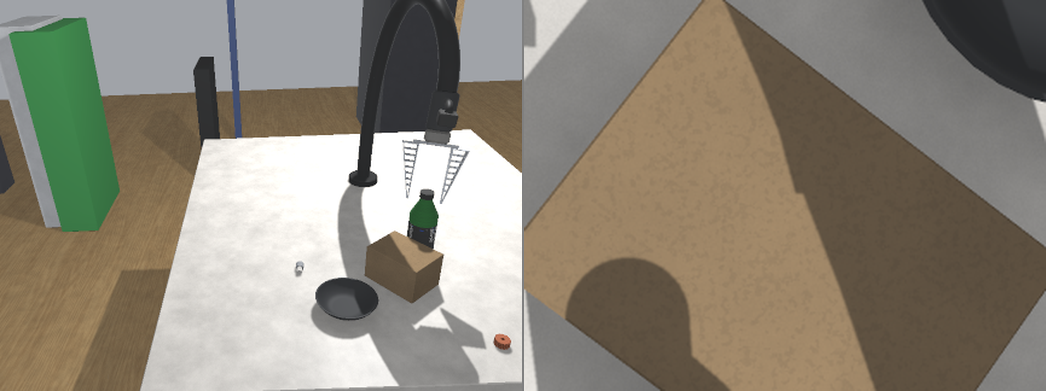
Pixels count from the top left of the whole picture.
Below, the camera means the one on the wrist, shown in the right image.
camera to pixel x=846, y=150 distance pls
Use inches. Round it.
Approximately 11 inches
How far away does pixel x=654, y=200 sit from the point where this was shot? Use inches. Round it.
Approximately 11 inches
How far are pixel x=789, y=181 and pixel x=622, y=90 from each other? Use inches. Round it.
Approximately 4 inches
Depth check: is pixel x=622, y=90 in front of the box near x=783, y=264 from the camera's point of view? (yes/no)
No
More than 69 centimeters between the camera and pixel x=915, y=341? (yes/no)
No
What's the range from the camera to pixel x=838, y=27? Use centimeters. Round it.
Approximately 38 centimeters
